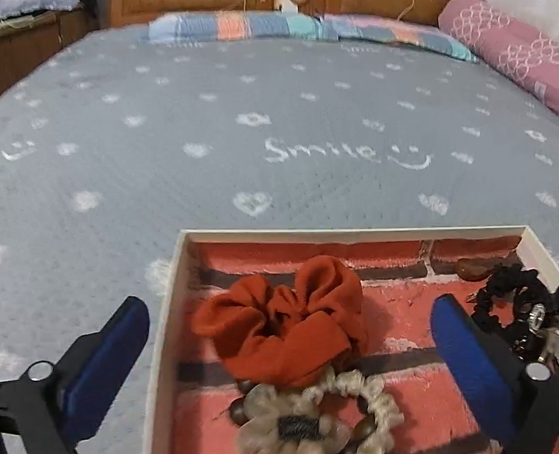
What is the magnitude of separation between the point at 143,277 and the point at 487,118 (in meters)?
0.712

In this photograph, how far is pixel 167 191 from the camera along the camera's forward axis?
0.367m

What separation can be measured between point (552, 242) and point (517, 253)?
0.259 ft

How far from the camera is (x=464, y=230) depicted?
0.930ft

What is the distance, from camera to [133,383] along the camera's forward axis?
0.199 m

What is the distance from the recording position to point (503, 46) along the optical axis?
38.08 inches

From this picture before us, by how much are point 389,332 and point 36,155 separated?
0.509 metres

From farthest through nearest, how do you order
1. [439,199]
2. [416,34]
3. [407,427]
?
[416,34] > [439,199] > [407,427]

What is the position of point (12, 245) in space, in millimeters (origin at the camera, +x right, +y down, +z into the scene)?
(-275, 25, 277)

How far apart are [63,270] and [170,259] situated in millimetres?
104

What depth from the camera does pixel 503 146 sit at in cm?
51.7

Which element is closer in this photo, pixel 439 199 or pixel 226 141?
pixel 439 199

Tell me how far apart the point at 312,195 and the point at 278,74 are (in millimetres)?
475

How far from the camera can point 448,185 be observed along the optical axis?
40.3cm

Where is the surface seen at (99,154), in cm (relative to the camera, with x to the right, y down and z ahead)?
(-24.9, -9.6, 42.5)

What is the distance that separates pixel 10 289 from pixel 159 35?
106.5cm

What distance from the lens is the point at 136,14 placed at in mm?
1265

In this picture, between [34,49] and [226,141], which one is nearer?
[226,141]

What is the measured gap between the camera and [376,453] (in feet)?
0.447

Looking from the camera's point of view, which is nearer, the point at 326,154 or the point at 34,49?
the point at 326,154

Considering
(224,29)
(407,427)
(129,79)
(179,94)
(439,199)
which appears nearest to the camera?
(407,427)

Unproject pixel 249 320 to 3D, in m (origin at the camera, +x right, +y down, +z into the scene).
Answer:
(-0.017, 0.053, 0.193)

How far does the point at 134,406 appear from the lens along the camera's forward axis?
0.187 m
